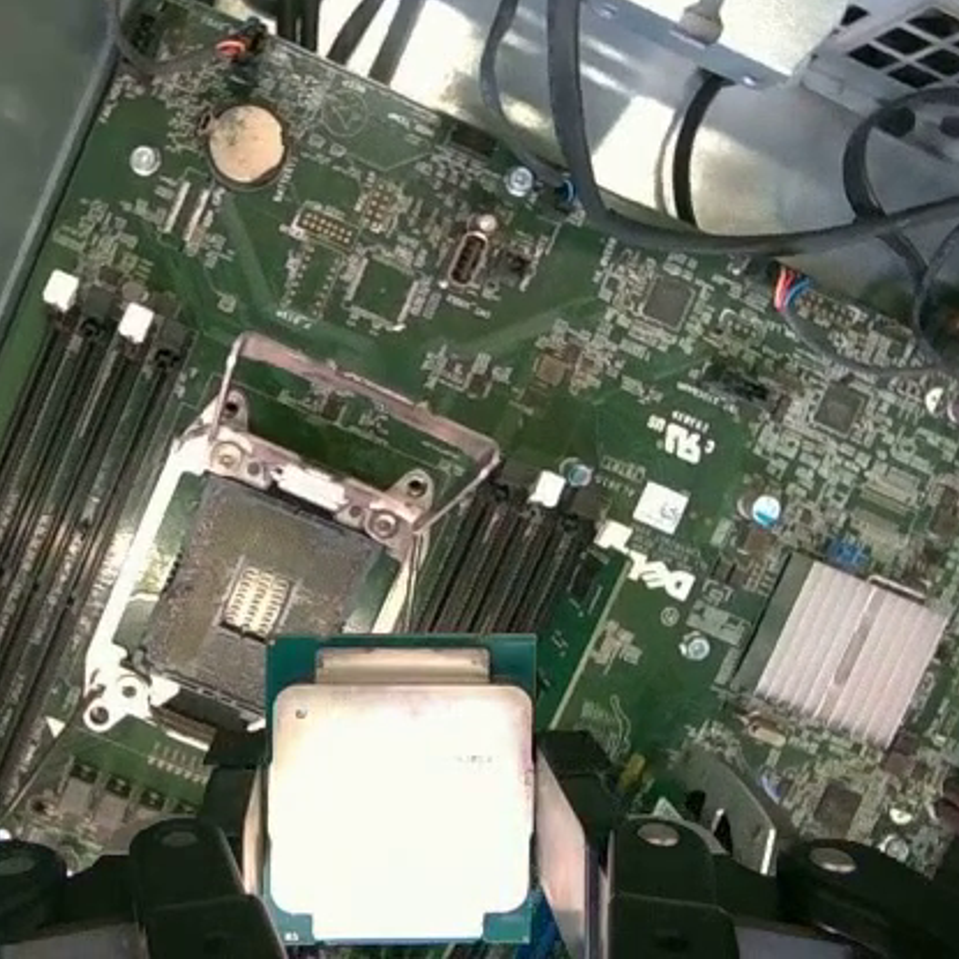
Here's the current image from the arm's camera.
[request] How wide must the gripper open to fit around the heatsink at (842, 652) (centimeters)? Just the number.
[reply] 4.6
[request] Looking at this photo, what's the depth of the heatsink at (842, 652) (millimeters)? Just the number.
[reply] 255
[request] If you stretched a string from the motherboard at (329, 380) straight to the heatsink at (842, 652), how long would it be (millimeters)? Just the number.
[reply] 164
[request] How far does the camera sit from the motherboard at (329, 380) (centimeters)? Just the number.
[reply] 25.3
